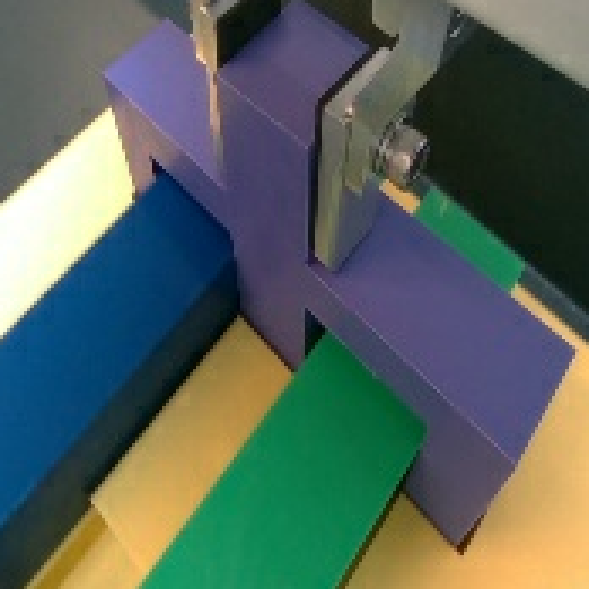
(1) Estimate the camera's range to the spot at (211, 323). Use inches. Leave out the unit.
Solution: 7.1
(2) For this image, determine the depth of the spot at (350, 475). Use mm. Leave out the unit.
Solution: 145
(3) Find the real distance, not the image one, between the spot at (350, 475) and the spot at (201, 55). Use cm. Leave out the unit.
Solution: 9.2
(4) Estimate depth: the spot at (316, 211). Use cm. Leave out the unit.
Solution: 13.6
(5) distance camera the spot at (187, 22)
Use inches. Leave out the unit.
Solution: 13.2
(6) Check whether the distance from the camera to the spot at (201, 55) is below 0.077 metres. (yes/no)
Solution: No.
